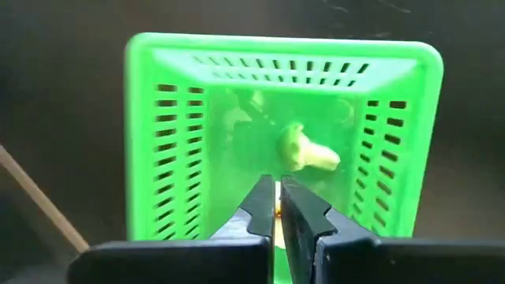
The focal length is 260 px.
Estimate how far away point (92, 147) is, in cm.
18.0
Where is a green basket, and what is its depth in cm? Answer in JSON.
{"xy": [222, 89], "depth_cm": 15.3}
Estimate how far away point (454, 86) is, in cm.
13.2
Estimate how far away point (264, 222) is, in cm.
6.6
